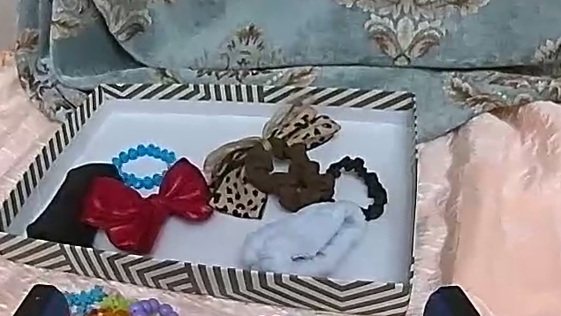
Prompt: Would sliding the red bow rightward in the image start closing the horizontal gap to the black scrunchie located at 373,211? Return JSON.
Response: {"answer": "yes"}

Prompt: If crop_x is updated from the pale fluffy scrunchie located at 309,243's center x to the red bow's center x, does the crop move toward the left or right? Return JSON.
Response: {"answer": "left"}

